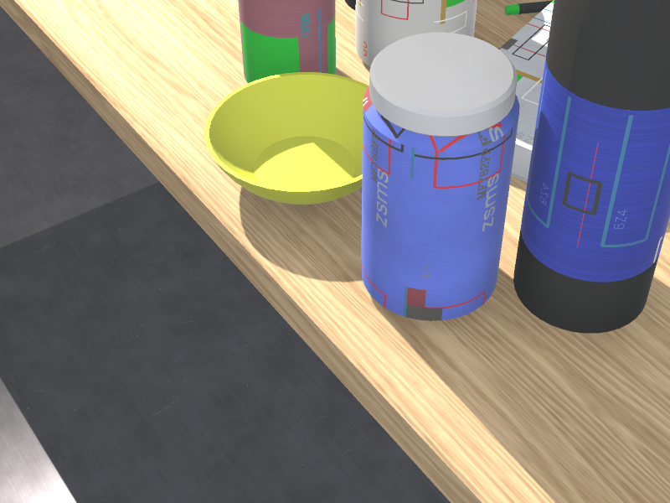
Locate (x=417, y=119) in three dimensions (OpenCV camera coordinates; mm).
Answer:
(39, -62, 503)

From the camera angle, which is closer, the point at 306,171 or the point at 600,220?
the point at 600,220

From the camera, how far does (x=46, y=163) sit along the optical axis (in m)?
1.84

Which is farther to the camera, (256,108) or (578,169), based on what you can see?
(256,108)

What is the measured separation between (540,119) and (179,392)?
1.03 m

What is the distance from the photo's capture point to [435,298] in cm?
57.7

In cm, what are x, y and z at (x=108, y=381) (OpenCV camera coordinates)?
(-31.5, 18.1, 148.9)

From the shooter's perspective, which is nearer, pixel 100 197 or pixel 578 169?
pixel 578 169

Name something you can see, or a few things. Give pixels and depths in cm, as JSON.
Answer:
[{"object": "jar", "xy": [436, 173], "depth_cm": 51.9}]

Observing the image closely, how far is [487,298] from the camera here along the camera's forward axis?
60.0 centimetres

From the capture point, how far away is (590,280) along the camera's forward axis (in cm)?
56.2

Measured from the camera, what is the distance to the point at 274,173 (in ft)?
2.25

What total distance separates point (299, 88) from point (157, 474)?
0.80 meters

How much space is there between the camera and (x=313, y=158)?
2.290 feet

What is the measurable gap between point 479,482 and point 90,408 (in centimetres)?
102.3

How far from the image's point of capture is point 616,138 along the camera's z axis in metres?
0.50

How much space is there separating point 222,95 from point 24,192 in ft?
3.67

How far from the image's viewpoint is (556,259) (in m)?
0.56
